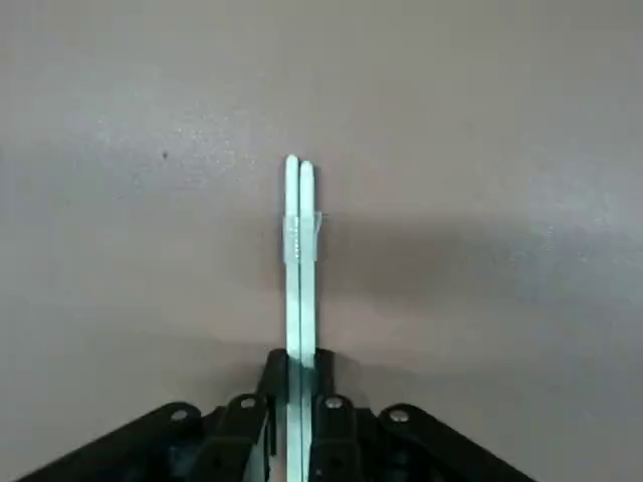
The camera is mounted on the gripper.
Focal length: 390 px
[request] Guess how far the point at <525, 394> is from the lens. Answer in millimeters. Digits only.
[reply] 158
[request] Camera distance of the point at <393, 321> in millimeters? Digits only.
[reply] 156
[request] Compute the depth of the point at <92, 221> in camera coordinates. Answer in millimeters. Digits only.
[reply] 154
